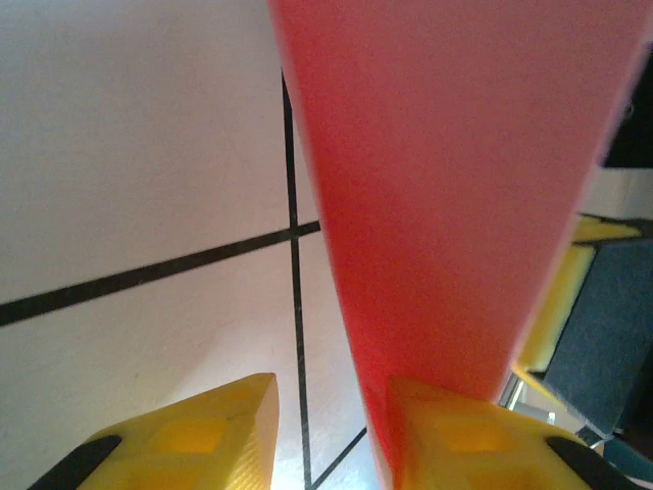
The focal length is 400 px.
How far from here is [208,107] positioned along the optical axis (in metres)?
0.10

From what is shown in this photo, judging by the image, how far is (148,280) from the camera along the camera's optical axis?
89 mm

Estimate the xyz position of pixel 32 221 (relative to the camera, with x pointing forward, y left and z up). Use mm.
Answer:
(70, 51, 5)

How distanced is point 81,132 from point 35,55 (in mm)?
13

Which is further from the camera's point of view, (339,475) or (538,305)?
(339,475)

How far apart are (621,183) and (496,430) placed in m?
0.59

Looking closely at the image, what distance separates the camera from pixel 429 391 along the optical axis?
0.268ft

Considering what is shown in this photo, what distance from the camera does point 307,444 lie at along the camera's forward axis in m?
0.15

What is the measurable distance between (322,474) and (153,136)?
14.0 centimetres

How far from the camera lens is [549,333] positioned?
9.8 centimetres

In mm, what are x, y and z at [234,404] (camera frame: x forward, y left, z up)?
(75, 17, -29)

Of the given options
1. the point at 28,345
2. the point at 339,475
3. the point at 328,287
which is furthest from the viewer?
the point at 339,475

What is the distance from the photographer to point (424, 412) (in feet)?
0.24

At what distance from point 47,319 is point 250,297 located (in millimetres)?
52

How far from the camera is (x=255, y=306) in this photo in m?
0.12

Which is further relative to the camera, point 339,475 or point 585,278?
point 339,475

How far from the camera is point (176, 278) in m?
0.10

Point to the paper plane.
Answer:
(459, 204)
